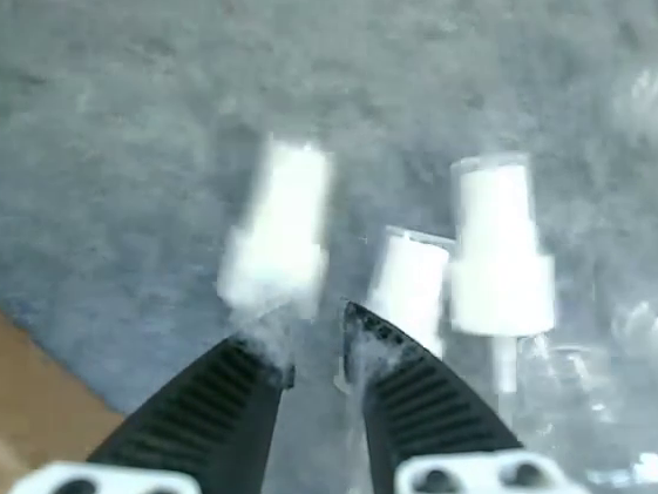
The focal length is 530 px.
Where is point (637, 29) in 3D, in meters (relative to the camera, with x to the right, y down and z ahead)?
(0.071, -0.050, 0.124)

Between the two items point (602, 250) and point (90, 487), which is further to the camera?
point (602, 250)

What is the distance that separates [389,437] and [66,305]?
90mm

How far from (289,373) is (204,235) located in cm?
4.1

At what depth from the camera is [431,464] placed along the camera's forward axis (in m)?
0.076

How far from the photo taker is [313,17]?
0.408 ft

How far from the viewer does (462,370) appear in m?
0.126

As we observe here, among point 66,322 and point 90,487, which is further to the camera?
point 66,322

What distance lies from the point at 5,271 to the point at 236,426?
0.264ft

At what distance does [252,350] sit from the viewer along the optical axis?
110 millimetres

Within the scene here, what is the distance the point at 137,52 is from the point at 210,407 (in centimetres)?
8.5

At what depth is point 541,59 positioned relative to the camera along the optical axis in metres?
0.125

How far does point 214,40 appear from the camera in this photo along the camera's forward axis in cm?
12.5

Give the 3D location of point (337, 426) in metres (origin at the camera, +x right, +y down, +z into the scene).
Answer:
(0.002, 0.046, 0.136)

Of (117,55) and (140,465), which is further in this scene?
(117,55)

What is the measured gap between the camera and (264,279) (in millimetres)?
126

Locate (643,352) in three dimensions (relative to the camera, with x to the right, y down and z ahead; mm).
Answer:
(77, 26, 133)

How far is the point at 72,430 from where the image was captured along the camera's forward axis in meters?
0.126

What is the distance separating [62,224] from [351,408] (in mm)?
86

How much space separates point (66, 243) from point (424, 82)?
9.6 cm

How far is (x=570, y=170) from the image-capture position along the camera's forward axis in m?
0.128
